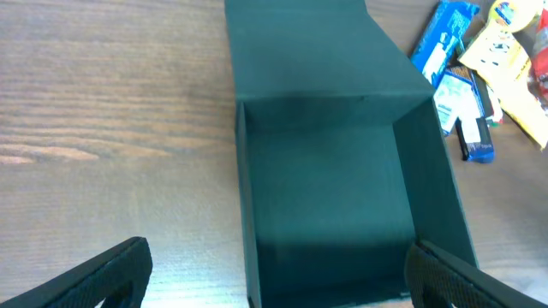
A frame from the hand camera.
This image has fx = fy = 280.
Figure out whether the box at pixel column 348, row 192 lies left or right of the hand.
Right.
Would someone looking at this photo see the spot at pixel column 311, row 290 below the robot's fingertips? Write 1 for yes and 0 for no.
1.
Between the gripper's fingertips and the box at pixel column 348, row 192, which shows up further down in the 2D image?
The gripper's fingertips.
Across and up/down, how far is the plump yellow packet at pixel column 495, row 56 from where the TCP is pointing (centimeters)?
28.9 centimetres right and 2.9 centimetres up.
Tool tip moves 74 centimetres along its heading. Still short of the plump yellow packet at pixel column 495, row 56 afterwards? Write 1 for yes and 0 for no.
0
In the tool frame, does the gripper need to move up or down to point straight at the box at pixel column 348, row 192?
Down.
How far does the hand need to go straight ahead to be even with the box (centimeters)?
19.9 centimetres.
